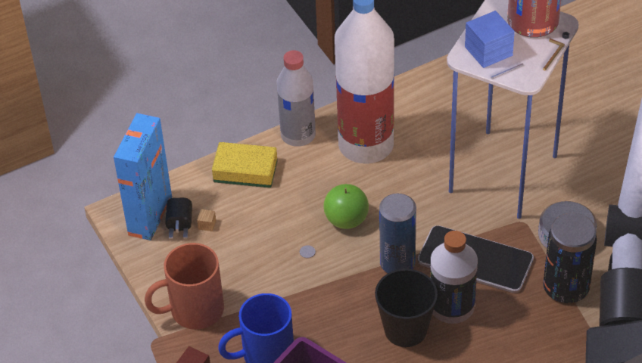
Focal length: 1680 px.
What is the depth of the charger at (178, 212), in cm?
259.6
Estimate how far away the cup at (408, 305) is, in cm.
240.9
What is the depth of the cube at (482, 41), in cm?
245.3
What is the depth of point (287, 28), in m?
3.81
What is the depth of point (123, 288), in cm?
334.4
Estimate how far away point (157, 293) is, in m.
2.49
